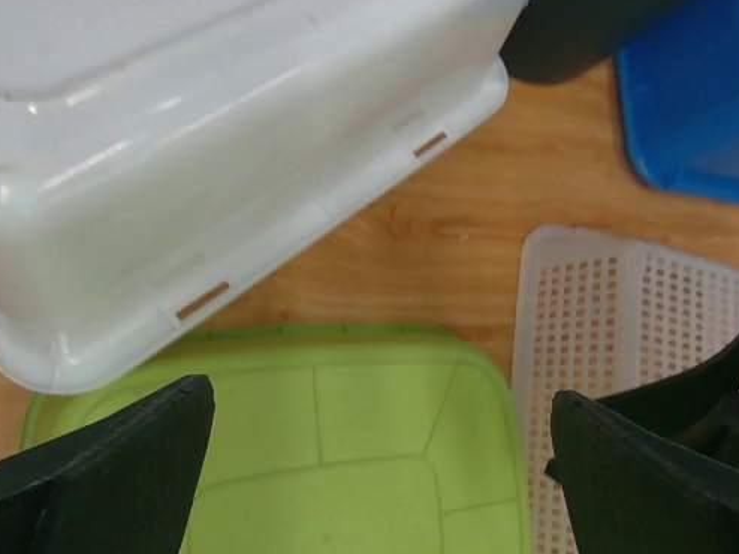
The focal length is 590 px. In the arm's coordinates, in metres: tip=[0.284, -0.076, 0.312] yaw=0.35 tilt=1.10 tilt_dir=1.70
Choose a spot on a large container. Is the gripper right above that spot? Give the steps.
Large container: pixel (127, 137)
Spot straight below the gripper: (238, 411)
Gap right in the image ≈ -0.070 m
Gap up in the image ≈ 0.099 m
Image right, in the arm's axes = (cos(yaw), sin(yaw)) = (cos(0.35), sin(0.35)) = (0.939, 0.343)
Image up, in the arm's axes = (-sin(yaw), cos(yaw)) = (-0.343, 0.939)
Move = gap right × image right + gap up × image up = -0.070 × (0.939, 0.343) + 0.099 × (-0.343, 0.939) = (-0.100, 0.069) m
Goal = tip + move = (0.284, -0.076) + (-0.100, 0.069) = (0.184, -0.007) m
Distance to move = √((-0.100)² + 0.069²) = 0.121 m
Lined up (within 0.02 m)? 0.121 ≥ 0.02, so no
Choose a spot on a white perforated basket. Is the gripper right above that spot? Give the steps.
White perforated basket: pixel (620, 316)
Spot straight below the gripper: (238, 411)
Gap right in the image ≈ 0.304 m
Gap up in the image ≈ 0.088 m
Image right, in the arm's axes = (cos(yaw), sin(yaw)) = (cos(0.35), sin(0.35)) = (0.939, 0.343)
Image up, in the arm's axes = (-sin(yaw), cos(yaw)) = (-0.343, 0.939)
Move = gap right × image right + gap up × image up = 0.304 × (0.939, 0.343) + 0.088 × (-0.343, 0.939) = (0.255, 0.187) m
Goal = tip + move = (0.284, -0.076) + (0.255, 0.187) = (0.539, 0.111) m
Distance to move = √(0.255² + 0.187²) = 0.316 m
Lined up (within 0.02 m)? 0.316 ≥ 0.02, so no
